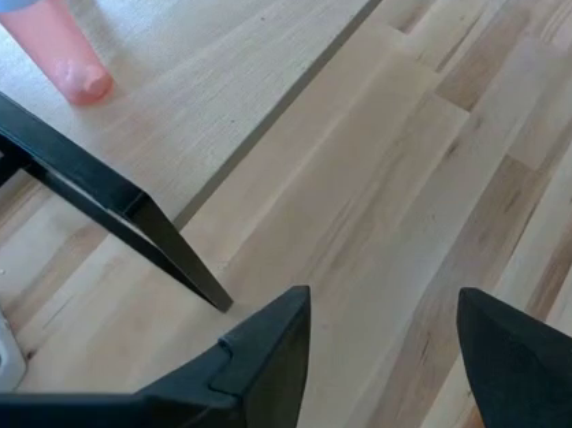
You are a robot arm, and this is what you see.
how far till the fingertips are even with the pink bottle
Give it in cm. Round it. Use a full sentence. The remaining forward travel before the fingers are even with the pink bottle is 9 cm.
Estimate the sideways and vertical offset of the pink bottle from the gripper's line of sight. Give it in cm. Round it. Use a full sentence. To aim the arm at the pink bottle, jog it 13 cm left and 7 cm up.
